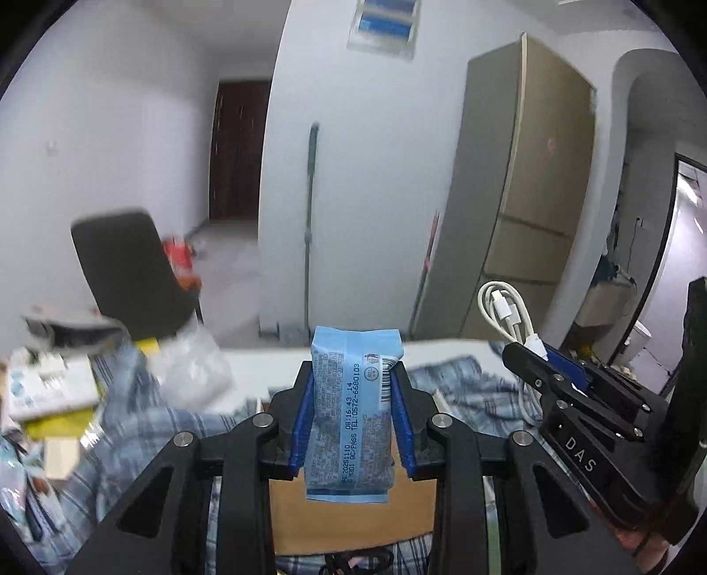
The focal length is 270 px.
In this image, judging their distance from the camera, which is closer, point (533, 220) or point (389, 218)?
point (533, 220)

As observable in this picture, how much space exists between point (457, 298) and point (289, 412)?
1230 mm

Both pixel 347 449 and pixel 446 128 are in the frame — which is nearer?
pixel 347 449

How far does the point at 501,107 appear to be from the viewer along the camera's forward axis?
0.754 m

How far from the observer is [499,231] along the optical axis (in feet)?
2.938

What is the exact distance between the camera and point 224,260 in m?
2.515

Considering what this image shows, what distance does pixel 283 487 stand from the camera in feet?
0.764

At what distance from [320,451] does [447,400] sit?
1.105ft

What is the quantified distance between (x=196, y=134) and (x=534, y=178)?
3.482 m

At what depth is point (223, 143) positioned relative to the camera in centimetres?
303.5

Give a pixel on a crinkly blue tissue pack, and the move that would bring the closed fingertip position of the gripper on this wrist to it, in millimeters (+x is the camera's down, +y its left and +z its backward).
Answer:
(351,416), offset (13, 1, 28)

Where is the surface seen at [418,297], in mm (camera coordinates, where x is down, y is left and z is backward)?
(-7, -295, -1201)

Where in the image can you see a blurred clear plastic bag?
[194, 367]

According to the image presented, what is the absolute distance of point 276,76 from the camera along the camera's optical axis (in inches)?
34.88

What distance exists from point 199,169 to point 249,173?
72.8 centimetres

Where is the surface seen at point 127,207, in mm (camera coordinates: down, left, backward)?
(-728, 1808, -1517)

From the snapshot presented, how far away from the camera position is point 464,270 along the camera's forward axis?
114.3 centimetres

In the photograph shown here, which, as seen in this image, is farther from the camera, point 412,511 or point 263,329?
point 263,329

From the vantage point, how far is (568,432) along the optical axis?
83 mm
